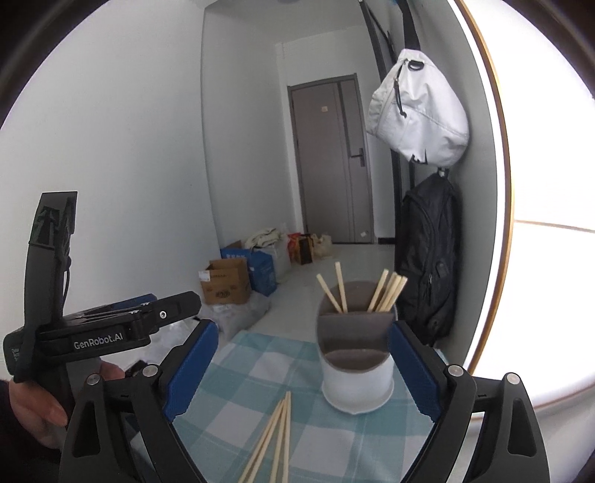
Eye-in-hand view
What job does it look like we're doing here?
Putting sticks into a holder
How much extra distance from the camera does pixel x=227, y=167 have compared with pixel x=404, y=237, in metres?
About 0.99 meters
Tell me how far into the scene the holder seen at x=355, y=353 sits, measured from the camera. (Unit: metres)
About 0.28 meters
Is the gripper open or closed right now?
Open
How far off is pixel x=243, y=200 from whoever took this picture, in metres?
About 1.76 meters
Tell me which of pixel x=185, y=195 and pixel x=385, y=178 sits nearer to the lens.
Pixel x=185, y=195
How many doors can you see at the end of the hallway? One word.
One
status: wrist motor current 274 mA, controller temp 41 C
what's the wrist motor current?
274 mA
